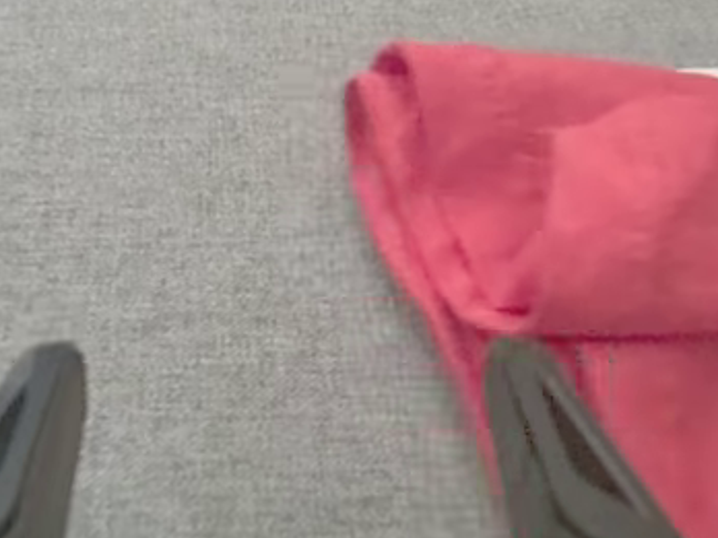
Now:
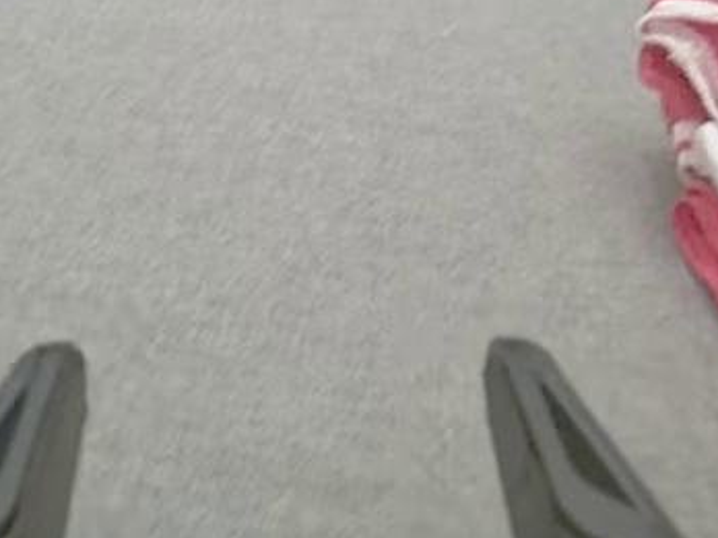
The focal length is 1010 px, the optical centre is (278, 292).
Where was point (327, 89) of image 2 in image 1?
out of view
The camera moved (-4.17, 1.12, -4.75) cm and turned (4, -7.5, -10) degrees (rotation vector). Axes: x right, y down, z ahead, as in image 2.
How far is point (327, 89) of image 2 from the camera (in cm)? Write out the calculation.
Same point in image 1: out of view, so can't triangulate
Depth by eye ≈ 28.2 cm
